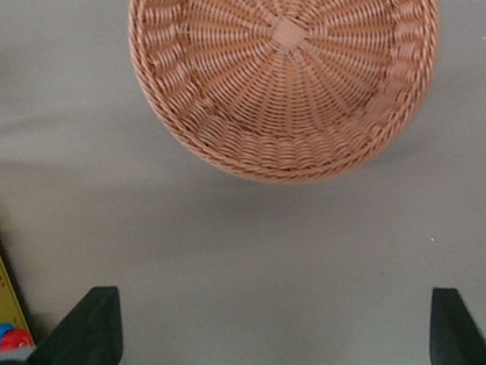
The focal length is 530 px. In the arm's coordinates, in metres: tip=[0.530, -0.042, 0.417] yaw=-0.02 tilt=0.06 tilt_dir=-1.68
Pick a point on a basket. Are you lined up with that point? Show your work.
Basket: at (283, 26)
Going straight down, the gripper lands at: (307, 89)
Error right in the image ≈ -0.022 m
Error up in the image ≈ 0.066 m
Image right, in the arm's axes = (cos(yaw), sin(yaw)) = (cos(-0.02), sin(-0.02)) = (1.000, -0.020)
Image up, in the arm's axes = (-sin(yaw), cos(yaw)) = (0.020, 1.000)
Move = error right × image right + error up × image up = -0.022 × (1.000, -0.020) + 0.066 × (0.020, 1.000) = (-0.021, 0.066) m
Goal = tip + move = (0.530, -0.042) + (-0.021, 0.066) = (0.509, 0.024) m
Length of the move = √((-0.021)² + 0.066²) = 0.069 m
Lined up (within 0.02 m)? 0.069 ≥ 0.02, so no
